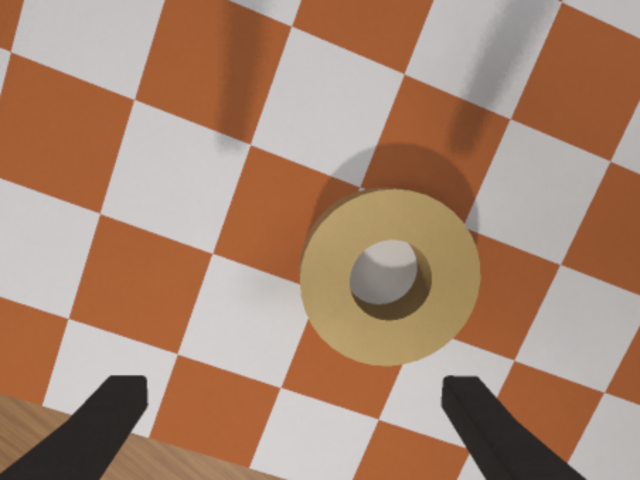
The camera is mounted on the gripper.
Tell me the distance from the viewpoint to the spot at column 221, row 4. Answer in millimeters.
Its depth is about 146 millimeters.
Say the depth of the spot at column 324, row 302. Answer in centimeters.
The camera is 14.8 centimeters from the spot at column 324, row 302.
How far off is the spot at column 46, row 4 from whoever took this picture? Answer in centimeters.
Around 14.2 centimeters.
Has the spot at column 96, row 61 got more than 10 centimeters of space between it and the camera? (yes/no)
Yes.
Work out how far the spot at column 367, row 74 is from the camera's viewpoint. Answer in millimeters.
Its depth is about 153 millimeters.
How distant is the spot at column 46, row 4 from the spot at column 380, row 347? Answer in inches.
About 7.2 inches apart.
